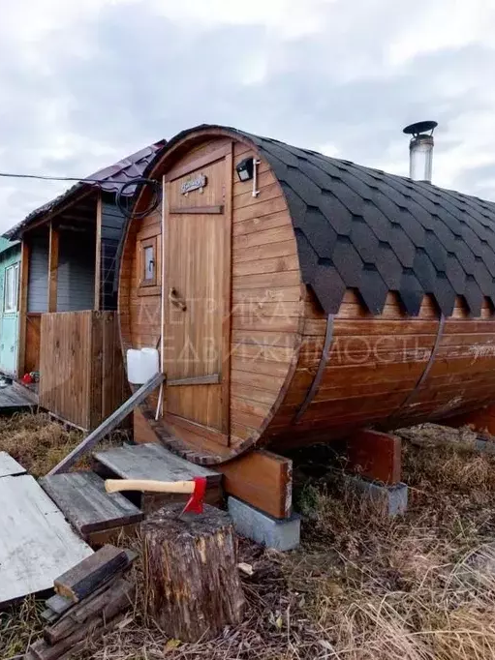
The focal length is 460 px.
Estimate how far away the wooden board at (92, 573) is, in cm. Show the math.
Opposite edges: (59, 595), (124, 550)
Real size: about 35.1 cm
Size in the image = sqrt((124 - 59)^2 + (595 - 550)^2) = 79 px
Distance = focal length * real size / size in the image = 460 * 35.1 / 79 = 204.4 cm
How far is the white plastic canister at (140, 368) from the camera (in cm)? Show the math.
Opposite edges: (142, 347), (142, 384)
Real size: about 32.6 cm
Size in the image = 384 - 347 = 37 px
Distance = focal length * real size / size in the image = 460 * 32.6 / 37 = 405.3 cm
